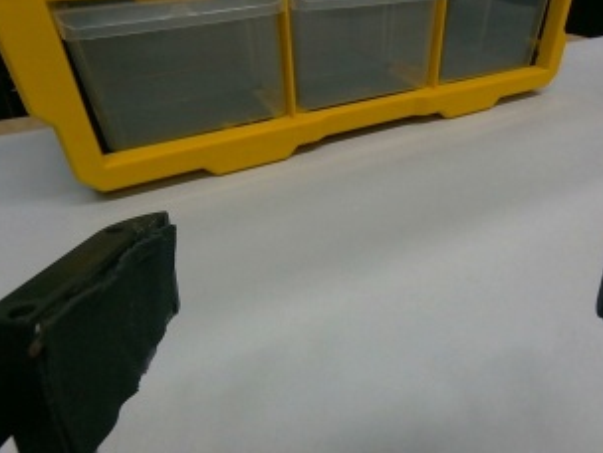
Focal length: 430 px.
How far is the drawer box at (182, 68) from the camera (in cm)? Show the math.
Actual span ~ 11.3 cm
Opposite edges: (79, 77), (281, 61)
Apparent span = sqrt((281 - 79)**2 + (77 - 61)**2) = 203 px
Depth = focal length * actual span / apparent span = 430 * 11.3 / 203 = 23.9 cm
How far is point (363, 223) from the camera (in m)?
0.241
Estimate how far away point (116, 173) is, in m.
0.250
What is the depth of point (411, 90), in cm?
33.9
